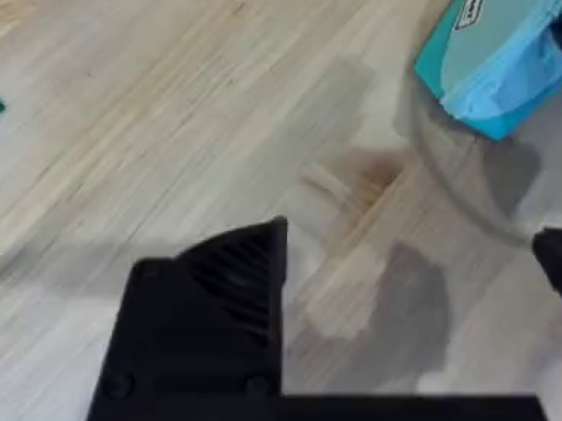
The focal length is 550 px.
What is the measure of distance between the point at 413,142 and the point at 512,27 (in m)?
0.090

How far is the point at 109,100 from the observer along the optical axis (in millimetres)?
325

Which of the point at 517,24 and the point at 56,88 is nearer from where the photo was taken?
the point at 517,24

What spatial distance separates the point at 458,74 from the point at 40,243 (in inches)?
10.10

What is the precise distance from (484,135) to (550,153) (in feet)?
0.166

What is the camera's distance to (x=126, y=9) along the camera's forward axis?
337mm

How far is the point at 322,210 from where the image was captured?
335mm

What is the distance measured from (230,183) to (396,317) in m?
0.129

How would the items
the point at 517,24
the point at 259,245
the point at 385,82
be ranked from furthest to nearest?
the point at 385,82, the point at 517,24, the point at 259,245

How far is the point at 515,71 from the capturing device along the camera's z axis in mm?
305

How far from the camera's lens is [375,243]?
337 millimetres

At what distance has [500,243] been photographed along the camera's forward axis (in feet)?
1.158

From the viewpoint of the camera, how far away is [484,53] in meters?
0.308

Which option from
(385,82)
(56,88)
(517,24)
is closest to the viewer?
(517,24)

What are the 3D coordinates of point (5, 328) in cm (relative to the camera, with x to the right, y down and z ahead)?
(-14.5, 6.2, 29.3)

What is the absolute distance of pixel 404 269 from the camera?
33.8 centimetres

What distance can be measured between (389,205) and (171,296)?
0.229m

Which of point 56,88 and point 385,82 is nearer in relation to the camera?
point 56,88

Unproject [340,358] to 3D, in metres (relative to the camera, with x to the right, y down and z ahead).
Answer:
(0.035, 0.086, 0.321)

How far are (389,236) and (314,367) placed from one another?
9.1cm

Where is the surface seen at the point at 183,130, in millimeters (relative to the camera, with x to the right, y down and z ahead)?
(-58, -48, 329)

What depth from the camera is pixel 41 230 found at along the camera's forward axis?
305 mm
